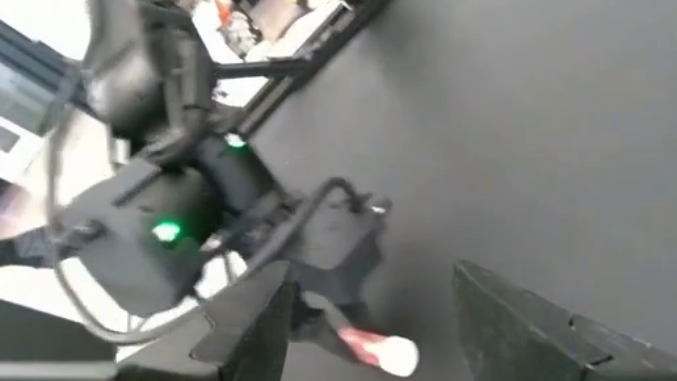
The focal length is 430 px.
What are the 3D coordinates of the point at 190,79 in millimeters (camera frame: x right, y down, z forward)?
(-85, -63, 242)

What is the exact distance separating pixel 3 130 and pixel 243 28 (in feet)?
10.64

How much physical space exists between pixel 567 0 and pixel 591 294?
0.904ft

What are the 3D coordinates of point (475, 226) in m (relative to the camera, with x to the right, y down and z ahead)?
(0.109, 0.029, 0.339)

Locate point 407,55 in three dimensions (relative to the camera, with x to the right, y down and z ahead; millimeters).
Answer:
(81, -159, 509)

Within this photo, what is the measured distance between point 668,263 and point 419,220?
179 millimetres

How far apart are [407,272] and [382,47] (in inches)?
12.60

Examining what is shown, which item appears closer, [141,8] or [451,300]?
[141,8]

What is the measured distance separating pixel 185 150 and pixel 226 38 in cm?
263.2

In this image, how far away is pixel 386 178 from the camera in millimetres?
431

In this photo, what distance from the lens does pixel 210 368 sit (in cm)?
5.5

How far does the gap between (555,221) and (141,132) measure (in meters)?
0.28

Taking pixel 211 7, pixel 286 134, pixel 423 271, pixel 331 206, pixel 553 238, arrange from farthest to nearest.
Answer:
pixel 211 7 → pixel 286 134 → pixel 423 271 → pixel 553 238 → pixel 331 206

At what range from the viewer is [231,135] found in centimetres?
26.0

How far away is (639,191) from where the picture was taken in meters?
0.28

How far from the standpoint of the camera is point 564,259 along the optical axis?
0.28m

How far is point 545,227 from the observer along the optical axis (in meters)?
0.30

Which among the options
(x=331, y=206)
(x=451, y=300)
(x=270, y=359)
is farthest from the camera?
(x=451, y=300)

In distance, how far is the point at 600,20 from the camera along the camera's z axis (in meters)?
0.36

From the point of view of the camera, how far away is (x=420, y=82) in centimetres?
47.0

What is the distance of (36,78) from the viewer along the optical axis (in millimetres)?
515

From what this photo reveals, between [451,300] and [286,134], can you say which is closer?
[451,300]

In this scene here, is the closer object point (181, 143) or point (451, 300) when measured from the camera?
point (181, 143)
